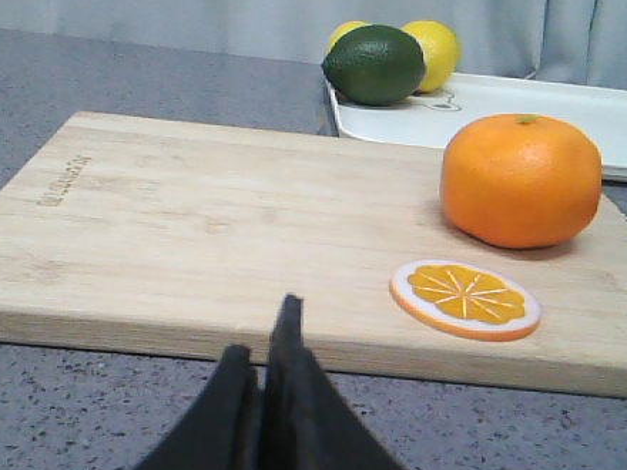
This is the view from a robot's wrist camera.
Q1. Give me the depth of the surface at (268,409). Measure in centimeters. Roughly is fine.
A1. about 12 cm

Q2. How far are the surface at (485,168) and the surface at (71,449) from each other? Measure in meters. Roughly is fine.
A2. about 0.21 m

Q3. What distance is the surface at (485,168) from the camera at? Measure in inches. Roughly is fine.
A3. about 13 in

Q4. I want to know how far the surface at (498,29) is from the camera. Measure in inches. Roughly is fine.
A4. about 30 in

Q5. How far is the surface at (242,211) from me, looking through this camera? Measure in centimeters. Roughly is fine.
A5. about 34 cm

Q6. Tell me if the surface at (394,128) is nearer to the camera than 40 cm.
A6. nope

